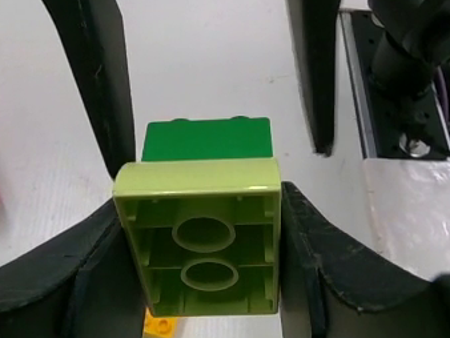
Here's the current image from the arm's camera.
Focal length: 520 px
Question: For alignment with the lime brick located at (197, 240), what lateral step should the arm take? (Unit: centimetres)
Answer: Left 0.2 cm

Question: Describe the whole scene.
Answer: Dark gripper parts surround a yellow-green toy brick, whose hollow underside faces the camera. A green piece shows just behind it and part of an orange-yellow piece is visible below, all over a pale surface. Some black equipment is in the upper right corner.

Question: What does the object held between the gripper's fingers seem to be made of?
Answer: Hard plastic

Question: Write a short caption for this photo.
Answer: Toy brick in a robot gripper

